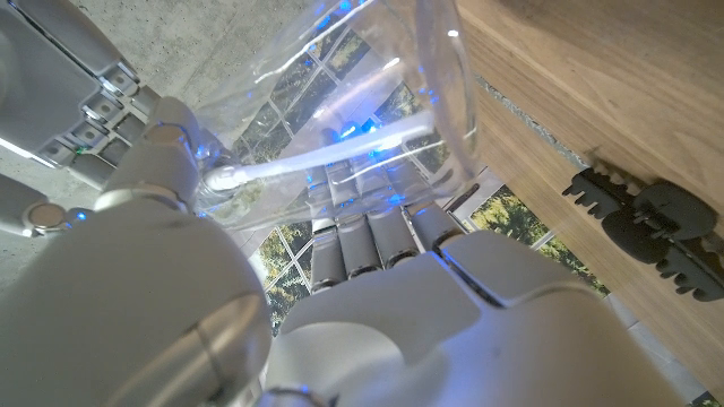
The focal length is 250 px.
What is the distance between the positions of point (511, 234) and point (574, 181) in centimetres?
29.3

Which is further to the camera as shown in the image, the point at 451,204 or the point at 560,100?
the point at 451,204

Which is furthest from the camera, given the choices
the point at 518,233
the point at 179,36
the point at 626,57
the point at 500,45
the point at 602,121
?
the point at 179,36

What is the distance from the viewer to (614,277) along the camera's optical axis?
360mm

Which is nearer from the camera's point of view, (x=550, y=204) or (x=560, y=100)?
(x=560, y=100)

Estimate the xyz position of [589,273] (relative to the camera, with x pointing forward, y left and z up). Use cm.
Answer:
(42.9, -39.7, -10.0)

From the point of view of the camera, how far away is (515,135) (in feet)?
1.033

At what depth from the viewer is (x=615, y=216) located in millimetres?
185

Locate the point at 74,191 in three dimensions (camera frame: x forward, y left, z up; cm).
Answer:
(74.8, 83.3, 4.7)

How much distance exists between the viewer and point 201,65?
0.687 m

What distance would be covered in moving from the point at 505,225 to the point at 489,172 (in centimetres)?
10.3

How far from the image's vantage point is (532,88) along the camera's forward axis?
226mm

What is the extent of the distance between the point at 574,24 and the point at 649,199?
0.123 m

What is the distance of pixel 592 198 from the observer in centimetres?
20.6

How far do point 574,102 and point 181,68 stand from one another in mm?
828

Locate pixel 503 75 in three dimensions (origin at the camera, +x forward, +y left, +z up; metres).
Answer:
(0.247, -0.144, 0.120)

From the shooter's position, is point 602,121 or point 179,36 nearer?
point 602,121

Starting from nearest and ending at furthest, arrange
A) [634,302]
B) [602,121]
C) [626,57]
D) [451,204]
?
1. [626,57]
2. [602,121]
3. [634,302]
4. [451,204]

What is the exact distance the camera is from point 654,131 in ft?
0.512

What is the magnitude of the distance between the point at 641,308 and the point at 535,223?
169 mm

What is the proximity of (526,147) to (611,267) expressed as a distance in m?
0.201

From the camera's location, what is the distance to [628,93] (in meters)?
0.153

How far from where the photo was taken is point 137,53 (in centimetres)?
59.5
